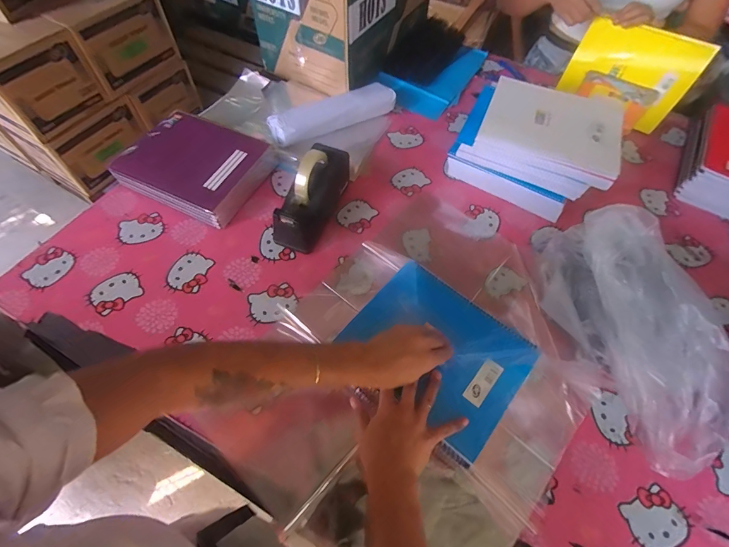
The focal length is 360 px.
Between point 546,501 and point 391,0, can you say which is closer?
point 546,501

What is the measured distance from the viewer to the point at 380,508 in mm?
392

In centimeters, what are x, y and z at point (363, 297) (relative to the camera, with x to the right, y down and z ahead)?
(-0.2, 4.3, 66.1)

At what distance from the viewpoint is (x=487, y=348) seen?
54.5 cm

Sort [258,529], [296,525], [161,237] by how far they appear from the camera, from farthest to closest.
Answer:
[161,237]
[258,529]
[296,525]

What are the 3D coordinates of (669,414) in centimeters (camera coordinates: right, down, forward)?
(42.3, 19.6, 50.3)

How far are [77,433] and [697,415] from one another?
0.69 metres

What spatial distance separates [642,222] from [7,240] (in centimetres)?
254.8

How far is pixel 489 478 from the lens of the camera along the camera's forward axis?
0.52 meters

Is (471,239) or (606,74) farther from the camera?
(606,74)

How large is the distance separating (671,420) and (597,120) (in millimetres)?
550

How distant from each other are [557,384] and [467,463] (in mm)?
222

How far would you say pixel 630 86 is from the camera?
0.87 meters

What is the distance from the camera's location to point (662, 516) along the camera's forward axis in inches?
19.69

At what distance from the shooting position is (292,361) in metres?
0.42

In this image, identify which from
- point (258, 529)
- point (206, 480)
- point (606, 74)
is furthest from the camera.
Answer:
point (206, 480)

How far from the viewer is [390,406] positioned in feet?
1.58

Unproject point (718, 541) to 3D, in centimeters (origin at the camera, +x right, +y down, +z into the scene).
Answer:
(47.3, 35.8, 48.5)

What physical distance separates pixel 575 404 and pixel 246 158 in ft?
2.42

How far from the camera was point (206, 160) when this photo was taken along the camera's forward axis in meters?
0.72

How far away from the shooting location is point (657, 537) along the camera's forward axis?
0.49 meters

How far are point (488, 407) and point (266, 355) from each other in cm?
31.2

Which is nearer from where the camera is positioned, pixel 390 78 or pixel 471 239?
pixel 471 239
